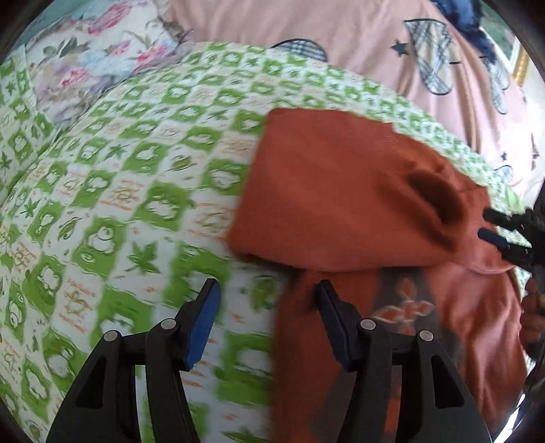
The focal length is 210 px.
Q: How far does the spot at (124, 196) lie from the point of view of this shot, in inches? Reply in plain English.
A: That's 5.5 inches.
Q: Could you estimate how far the spot at (195, 359) is from the camera, in inches? Reply in plain English.
A: Close to 2.6 inches.
Q: Can you tell how far the spot at (328, 267) is from the camera, in inches? Reply in plain English.
A: Roughly 5.0 inches.
Q: quick check: the spot at (393, 271) or the spot at (216, 290) closer to cam? Reply in plain English.
A: Looks like the spot at (216, 290).
Q: What distance is the spot at (341, 148) from the camera at, in inches? Reply in plain English.
A: 8.4 inches or so.
